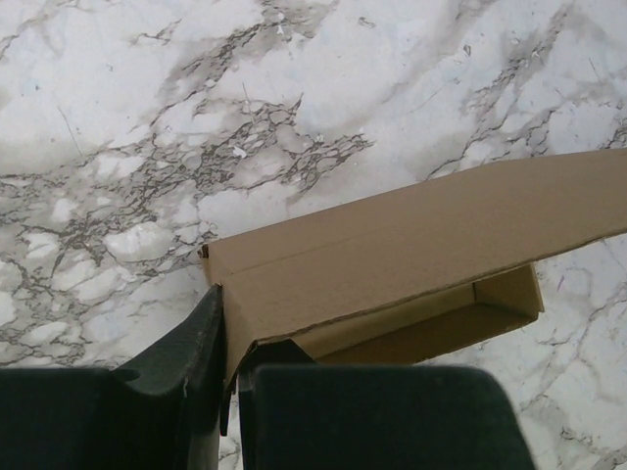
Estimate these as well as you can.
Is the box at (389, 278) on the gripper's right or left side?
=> Right!
